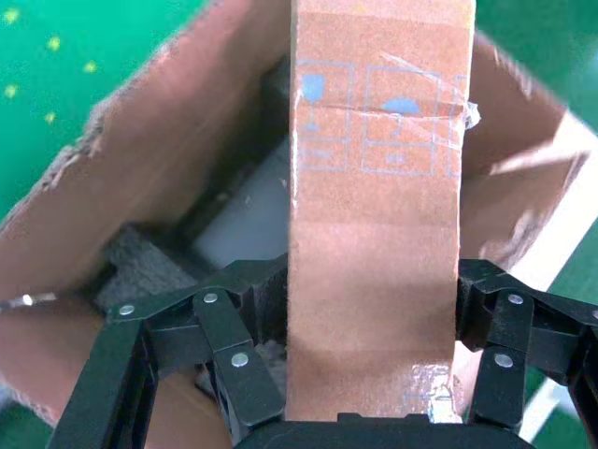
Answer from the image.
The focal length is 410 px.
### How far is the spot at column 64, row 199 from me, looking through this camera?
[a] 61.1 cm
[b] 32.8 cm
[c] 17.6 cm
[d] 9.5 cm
[b]

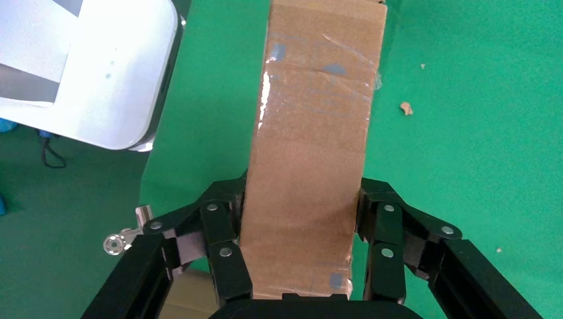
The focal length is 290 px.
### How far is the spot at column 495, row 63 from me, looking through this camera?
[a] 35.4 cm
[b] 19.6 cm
[a]

